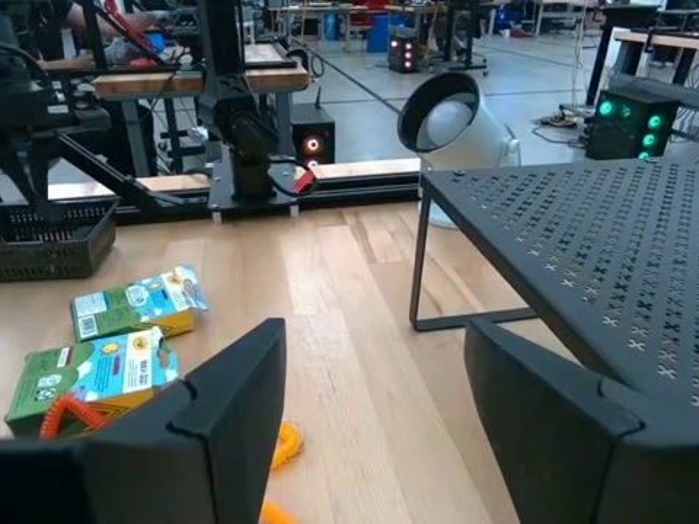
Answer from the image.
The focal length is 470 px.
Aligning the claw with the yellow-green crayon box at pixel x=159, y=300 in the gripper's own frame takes 177 millimetres left and 136 millimetres down.
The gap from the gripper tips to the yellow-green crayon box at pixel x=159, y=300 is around 377 millimetres.
